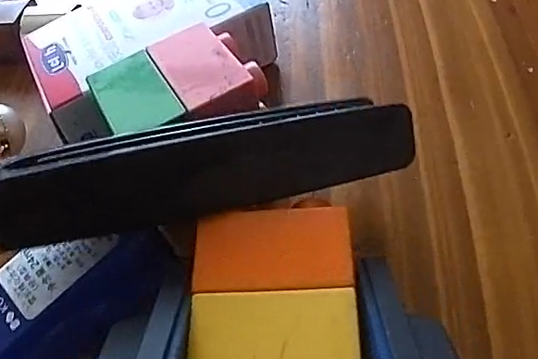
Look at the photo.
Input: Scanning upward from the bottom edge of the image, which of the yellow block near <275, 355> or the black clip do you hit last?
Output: the black clip
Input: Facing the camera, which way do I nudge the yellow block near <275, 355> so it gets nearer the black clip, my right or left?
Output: right
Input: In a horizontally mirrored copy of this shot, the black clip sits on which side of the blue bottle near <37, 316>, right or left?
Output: left
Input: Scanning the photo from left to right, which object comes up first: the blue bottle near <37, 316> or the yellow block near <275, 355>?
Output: the blue bottle
